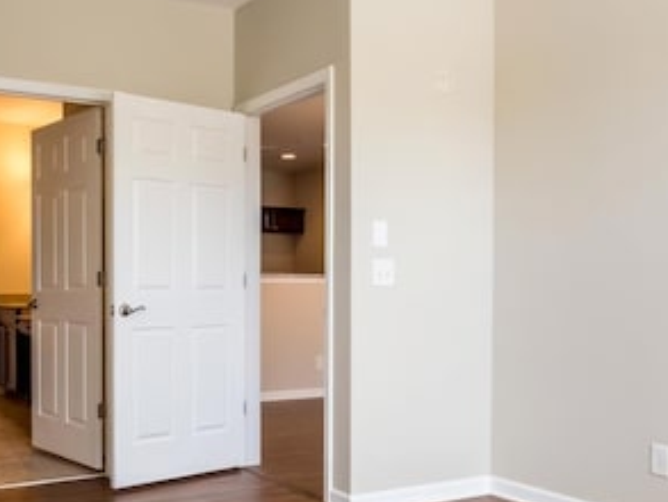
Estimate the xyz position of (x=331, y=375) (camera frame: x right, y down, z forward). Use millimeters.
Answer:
(-20, 608, 3820)

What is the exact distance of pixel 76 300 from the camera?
173 inches

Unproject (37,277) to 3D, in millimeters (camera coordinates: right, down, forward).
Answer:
(-1863, 164, 4752)

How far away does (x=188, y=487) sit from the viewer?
4.08 meters

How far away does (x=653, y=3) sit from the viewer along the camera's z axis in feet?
11.6

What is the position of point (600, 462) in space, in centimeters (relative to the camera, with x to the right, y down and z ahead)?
(118, 96, 365)

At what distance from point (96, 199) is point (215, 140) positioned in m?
0.74

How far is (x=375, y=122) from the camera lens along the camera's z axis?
150 inches

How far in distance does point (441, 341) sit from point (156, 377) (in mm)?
1510

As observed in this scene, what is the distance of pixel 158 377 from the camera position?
4.14 metres

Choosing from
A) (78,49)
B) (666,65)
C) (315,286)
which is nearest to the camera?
(666,65)

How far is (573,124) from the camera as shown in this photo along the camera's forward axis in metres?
3.85

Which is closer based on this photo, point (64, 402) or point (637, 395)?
point (637, 395)

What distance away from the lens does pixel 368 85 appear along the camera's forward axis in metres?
3.81

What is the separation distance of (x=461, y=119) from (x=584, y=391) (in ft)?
4.79

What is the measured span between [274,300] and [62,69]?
3.56m

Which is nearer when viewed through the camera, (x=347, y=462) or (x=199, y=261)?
(x=347, y=462)

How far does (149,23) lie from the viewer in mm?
4420

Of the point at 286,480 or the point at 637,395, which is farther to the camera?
the point at 286,480

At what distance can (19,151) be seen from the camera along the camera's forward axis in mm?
7694

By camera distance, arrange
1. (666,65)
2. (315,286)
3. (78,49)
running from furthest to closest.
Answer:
(315,286) → (78,49) → (666,65)

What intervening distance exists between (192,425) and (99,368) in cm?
61

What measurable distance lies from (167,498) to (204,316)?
3.37ft
